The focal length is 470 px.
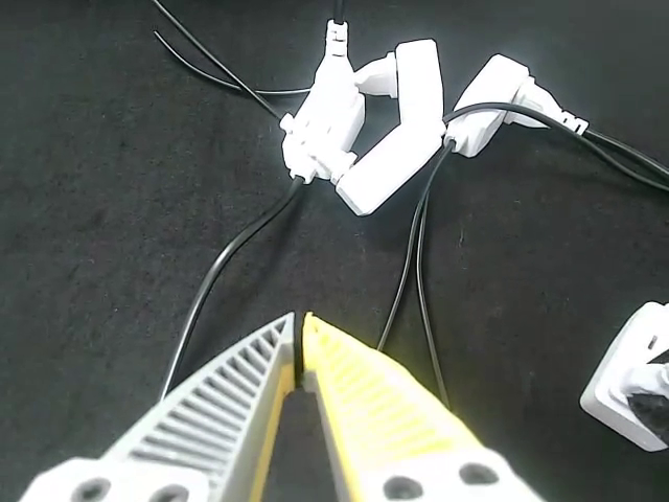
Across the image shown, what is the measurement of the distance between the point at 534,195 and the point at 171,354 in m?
0.185

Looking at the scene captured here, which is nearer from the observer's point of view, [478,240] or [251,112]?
[478,240]

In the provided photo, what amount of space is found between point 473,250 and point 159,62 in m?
0.225

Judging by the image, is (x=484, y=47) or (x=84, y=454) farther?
(x=484, y=47)

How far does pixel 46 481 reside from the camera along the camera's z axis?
2.70 inches

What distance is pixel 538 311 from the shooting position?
0.205m

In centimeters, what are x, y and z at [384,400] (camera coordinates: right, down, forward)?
(1.2, 3.2, 9.7)

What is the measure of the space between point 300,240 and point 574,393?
0.433 feet

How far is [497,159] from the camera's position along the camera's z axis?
246 mm

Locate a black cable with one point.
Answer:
(227, 251)

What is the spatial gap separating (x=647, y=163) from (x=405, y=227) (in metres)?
0.127

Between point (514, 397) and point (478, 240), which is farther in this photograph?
point (478, 240)

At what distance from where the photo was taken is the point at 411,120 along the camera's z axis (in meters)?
0.233

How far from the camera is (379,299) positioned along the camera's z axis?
0.211 m

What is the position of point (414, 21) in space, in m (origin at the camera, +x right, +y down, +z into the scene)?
(0.059, -0.143, 0.306)

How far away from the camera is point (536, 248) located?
0.220 meters

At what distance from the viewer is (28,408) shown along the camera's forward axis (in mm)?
197

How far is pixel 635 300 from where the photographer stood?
0.671ft
